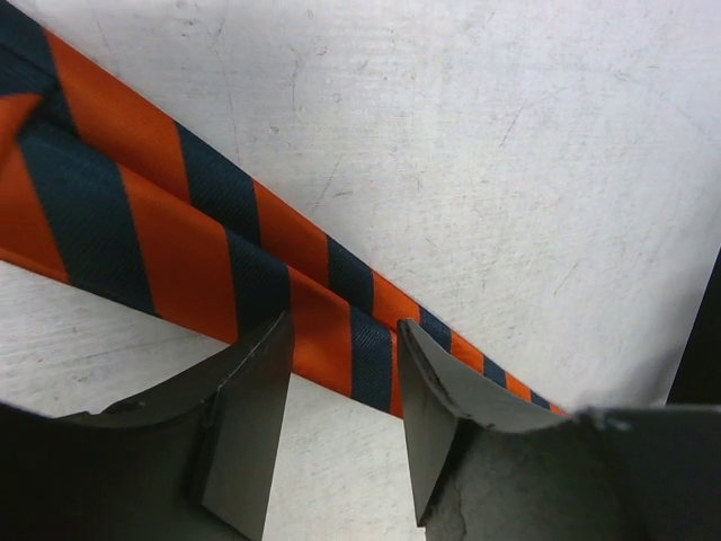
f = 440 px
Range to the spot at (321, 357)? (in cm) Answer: 17.3 centimeters.
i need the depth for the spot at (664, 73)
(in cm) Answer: 22.2 centimeters.
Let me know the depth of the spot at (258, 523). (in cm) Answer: 10.8 centimeters.
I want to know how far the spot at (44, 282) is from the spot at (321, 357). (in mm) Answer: 94 millimeters.
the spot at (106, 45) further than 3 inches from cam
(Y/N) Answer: Y.
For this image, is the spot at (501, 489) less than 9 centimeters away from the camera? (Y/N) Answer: Y.
